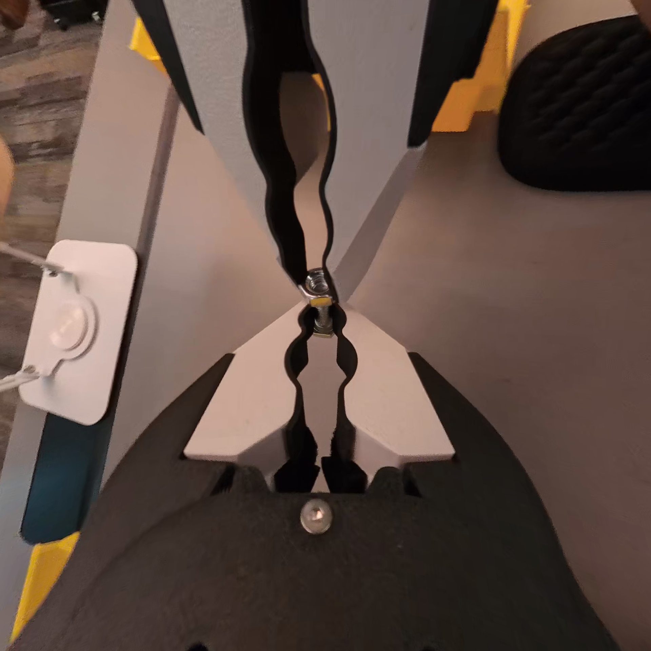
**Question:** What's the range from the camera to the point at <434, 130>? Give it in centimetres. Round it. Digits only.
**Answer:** 25

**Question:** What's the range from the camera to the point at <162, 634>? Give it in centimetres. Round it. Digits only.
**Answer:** 4

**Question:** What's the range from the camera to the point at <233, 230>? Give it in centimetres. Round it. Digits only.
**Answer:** 30

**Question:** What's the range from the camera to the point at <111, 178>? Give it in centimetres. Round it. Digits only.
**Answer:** 37

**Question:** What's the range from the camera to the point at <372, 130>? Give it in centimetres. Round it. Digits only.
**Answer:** 6

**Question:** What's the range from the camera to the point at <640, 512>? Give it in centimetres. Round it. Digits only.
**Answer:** 19

